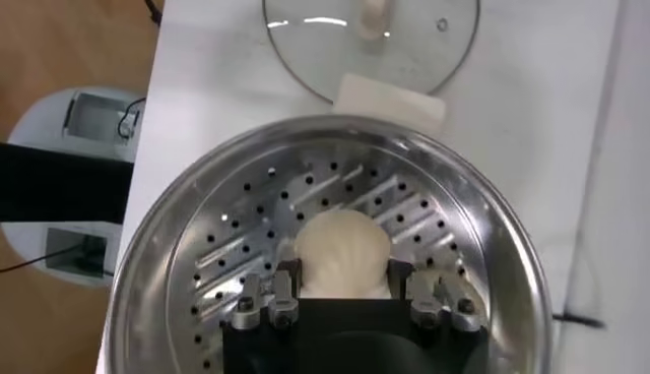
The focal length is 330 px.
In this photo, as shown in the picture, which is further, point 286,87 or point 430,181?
point 286,87

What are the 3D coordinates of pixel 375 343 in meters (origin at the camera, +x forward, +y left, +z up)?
(0.129, -0.018, -0.060)

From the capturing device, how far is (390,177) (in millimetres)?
288

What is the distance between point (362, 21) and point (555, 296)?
0.434 m

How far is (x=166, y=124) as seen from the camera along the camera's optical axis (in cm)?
43.9

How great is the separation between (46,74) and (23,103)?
0.418ft

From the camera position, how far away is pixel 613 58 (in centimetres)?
44.1

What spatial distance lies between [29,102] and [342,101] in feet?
4.295

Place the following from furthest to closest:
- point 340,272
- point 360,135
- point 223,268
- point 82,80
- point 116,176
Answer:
1. point 82,80
2. point 116,176
3. point 223,268
4. point 360,135
5. point 340,272

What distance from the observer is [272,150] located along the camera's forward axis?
0.282 m

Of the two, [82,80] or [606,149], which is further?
[82,80]

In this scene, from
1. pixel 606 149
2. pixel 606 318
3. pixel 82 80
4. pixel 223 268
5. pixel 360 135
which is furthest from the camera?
pixel 82 80

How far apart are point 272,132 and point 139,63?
1.155 meters

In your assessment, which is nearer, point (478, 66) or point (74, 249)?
point (478, 66)

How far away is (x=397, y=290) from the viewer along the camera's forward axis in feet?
0.667

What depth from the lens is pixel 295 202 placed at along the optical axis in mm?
290

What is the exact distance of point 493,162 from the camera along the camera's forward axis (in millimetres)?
439

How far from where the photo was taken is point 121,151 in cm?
92.5

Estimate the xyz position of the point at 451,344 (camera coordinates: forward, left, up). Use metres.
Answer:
(0.139, -0.052, -0.065)

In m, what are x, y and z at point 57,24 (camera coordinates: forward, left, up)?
(1.151, 0.947, 0.570)

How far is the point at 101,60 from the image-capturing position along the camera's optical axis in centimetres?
115.4

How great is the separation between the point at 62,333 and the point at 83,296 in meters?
0.154

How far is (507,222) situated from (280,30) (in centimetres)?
36.3
